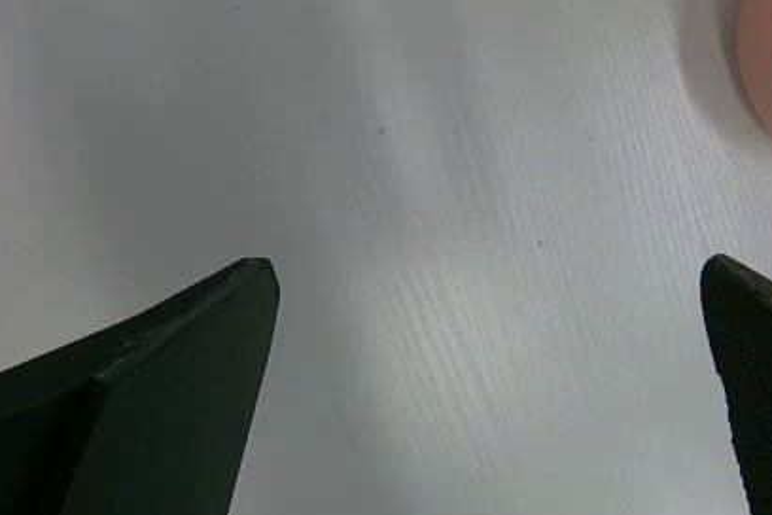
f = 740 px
end effector advance needed to reach the pink bowl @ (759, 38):
15.0 cm.
left/right shift for the pink bowl:
Right: 10.9 cm.
